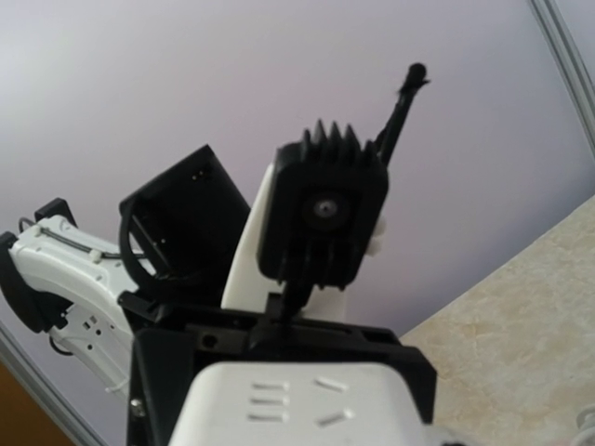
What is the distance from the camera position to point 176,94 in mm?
654

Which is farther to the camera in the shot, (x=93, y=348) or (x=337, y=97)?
(x=337, y=97)

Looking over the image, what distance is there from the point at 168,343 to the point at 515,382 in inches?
19.25

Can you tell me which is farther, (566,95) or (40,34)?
(566,95)

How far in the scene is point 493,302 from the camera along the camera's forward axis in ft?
2.156

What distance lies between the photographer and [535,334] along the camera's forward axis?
547 mm

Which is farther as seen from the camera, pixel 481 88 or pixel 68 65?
pixel 481 88

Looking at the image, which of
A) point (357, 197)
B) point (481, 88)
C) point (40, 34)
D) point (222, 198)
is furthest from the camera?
point (481, 88)

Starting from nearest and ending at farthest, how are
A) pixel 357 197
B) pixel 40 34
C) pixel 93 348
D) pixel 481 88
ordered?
pixel 357 197, pixel 93 348, pixel 40 34, pixel 481 88

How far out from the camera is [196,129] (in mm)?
667

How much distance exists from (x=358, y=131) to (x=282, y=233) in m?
0.578

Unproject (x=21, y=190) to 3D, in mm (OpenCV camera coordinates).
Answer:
(-401, -50, 645)

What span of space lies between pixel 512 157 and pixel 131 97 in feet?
1.984

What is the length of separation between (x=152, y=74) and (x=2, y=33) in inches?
9.39

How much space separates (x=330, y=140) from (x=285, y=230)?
3.0 centimetres

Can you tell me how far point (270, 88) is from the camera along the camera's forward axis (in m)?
0.668

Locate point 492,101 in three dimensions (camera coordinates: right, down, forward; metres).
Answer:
(0.319, -0.195, 0.714)

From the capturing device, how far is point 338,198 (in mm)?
144

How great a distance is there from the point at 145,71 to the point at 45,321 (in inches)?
14.82

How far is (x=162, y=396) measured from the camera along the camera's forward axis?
0.124 meters

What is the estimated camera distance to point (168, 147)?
66.7 cm

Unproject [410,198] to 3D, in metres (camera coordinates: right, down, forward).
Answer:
(0.183, -0.039, 0.726)

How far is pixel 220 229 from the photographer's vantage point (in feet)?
0.796
